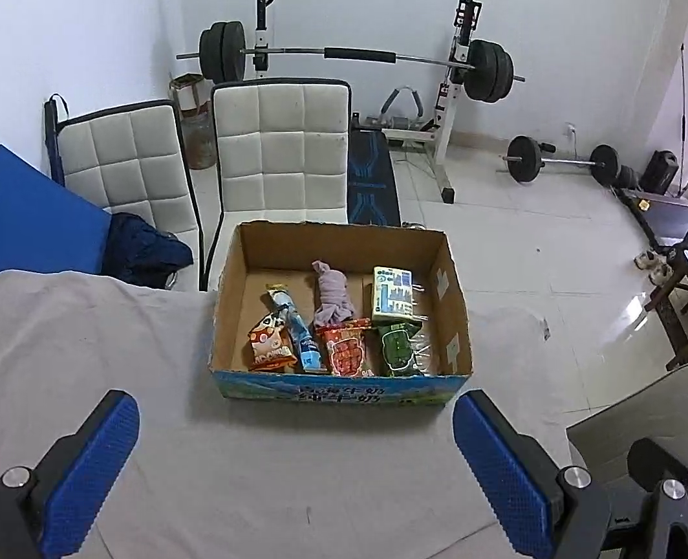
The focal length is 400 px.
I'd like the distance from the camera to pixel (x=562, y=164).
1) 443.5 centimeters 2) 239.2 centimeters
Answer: 2
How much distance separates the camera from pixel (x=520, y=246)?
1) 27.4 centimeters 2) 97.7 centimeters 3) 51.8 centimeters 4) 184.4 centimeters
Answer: 4
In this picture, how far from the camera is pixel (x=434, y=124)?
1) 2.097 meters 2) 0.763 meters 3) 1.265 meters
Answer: 1
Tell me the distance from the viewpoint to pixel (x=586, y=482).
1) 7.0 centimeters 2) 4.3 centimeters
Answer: 1
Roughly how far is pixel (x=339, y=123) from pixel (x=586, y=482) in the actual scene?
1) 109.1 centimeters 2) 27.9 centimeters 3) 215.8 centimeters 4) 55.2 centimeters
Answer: 1
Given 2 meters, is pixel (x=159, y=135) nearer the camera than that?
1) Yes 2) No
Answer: 1
